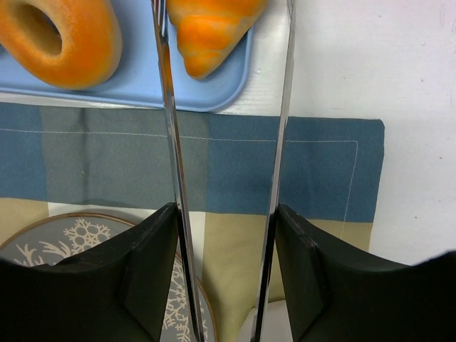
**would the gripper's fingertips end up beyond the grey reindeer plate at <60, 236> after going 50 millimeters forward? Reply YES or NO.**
YES.

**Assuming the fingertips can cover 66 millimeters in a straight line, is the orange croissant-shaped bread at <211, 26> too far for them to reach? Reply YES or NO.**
YES.

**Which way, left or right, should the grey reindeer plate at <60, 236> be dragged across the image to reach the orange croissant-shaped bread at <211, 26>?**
right

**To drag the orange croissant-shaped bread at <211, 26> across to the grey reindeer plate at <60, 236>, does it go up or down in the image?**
down

